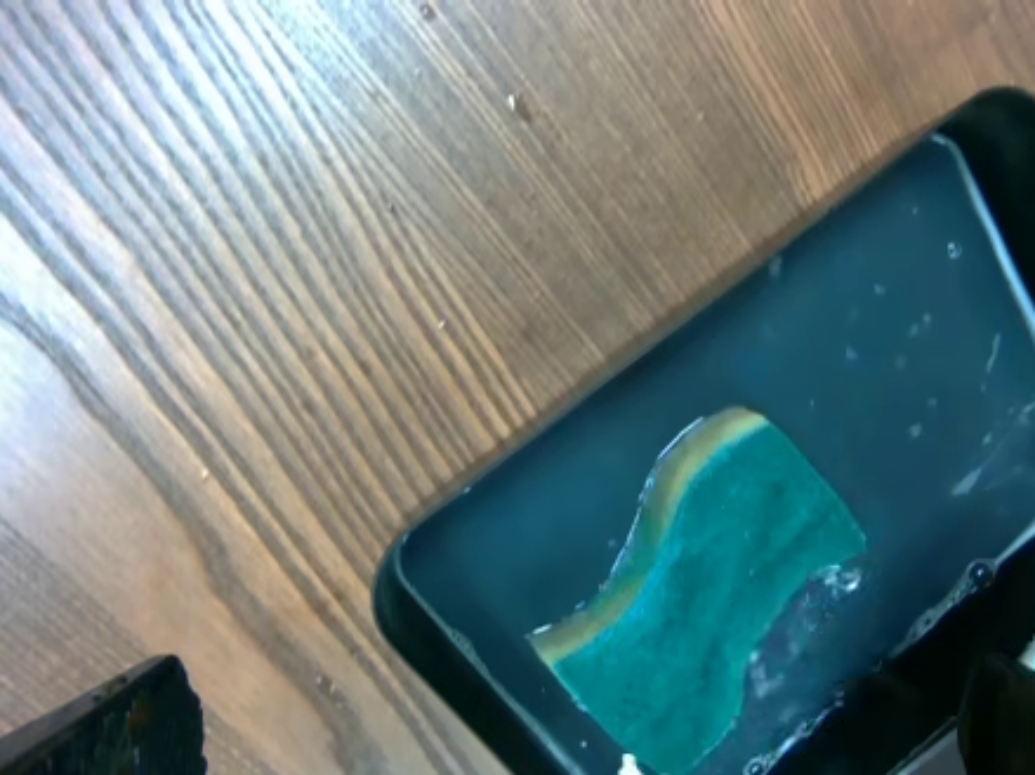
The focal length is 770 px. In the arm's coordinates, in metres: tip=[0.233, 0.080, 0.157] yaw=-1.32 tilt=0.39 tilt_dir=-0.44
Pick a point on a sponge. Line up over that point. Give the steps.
Sponge: at (746, 526)
Going straight down, the gripper lands at: (453, 447)
Offset right in the picture ≈ 0.096 m
Offset up in the picture ≈ -0.026 m
Picture right, in the arm's axes = (cos(yaw), sin(yaw)) = (cos(-1.32), sin(-1.32)) = (0.248, -0.969)
Picture up, in the arm's axes = (-sin(yaw), cos(yaw)) = (0.969, 0.248)
Move = offset right × picture right + offset up × picture up = 0.096 × (0.248, -0.969) + (-0.026) × (0.969, 0.248) = (-0.001, -0.099) m
New position = tip + move = (0.233, 0.080) + (-0.001, -0.099) = (0.232, -0.019) m
Distance to move = √((-0.001)² + (-0.099)²) = 0.099 m
Lined up already (within 0.02 m)? 0.099 ≥ 0.02, so no
